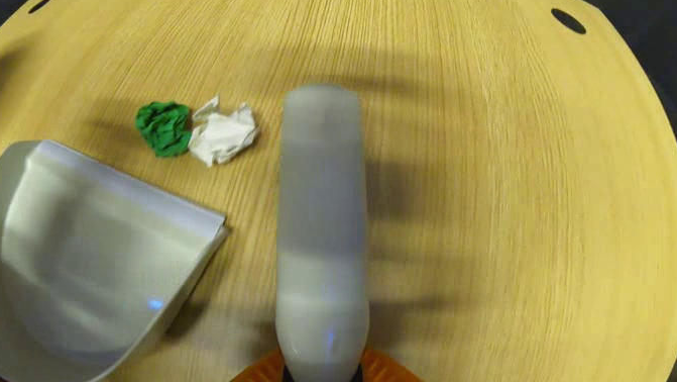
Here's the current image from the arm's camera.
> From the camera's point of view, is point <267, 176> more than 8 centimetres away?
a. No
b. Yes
b
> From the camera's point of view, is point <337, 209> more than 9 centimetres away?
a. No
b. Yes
b
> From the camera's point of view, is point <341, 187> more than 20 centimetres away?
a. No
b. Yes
a
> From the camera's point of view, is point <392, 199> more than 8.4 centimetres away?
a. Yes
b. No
a
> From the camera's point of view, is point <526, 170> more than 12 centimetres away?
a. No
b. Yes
b
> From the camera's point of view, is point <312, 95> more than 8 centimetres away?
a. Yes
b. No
a
